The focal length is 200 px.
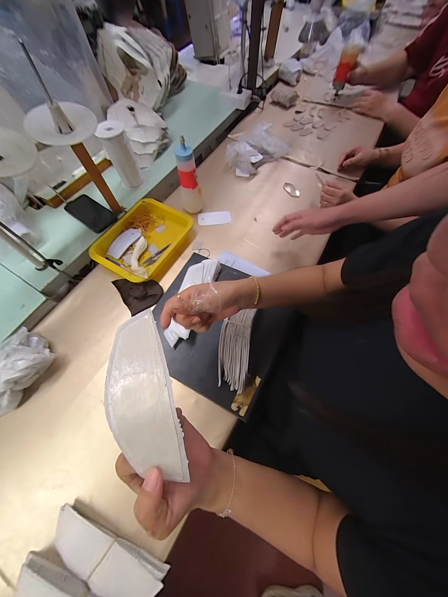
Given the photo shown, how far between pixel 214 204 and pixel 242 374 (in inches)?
20.86

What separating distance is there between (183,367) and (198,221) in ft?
1.435

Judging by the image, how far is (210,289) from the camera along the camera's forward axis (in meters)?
0.310

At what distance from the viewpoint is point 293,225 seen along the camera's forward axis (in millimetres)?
485

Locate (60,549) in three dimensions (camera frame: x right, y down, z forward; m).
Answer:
(-0.267, 0.412, 0.335)

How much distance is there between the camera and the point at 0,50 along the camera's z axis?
0.436 m

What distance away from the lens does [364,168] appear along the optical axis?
714mm

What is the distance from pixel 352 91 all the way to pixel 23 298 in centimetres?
145.1

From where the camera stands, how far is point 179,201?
27.40 inches

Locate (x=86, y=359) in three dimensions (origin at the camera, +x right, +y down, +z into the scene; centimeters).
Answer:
(-31.9, 14.2, 47.6)

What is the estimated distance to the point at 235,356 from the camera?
0.405m

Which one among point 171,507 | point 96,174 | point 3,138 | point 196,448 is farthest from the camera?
point 96,174

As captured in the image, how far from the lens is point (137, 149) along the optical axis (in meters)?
0.676

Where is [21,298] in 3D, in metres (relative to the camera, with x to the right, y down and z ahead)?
(-0.501, 0.000, 0.505)

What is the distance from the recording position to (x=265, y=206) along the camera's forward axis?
67.3 centimetres

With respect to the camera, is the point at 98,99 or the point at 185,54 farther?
the point at 185,54

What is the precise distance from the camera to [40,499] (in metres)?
0.372

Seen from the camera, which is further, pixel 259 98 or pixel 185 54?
pixel 185 54

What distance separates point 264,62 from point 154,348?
4.387 feet

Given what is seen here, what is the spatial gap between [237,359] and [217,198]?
20.80 inches

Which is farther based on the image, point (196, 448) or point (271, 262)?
point (271, 262)

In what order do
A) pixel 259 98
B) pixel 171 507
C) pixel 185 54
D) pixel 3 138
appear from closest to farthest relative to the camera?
pixel 171 507, pixel 3 138, pixel 259 98, pixel 185 54

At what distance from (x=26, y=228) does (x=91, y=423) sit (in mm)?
522
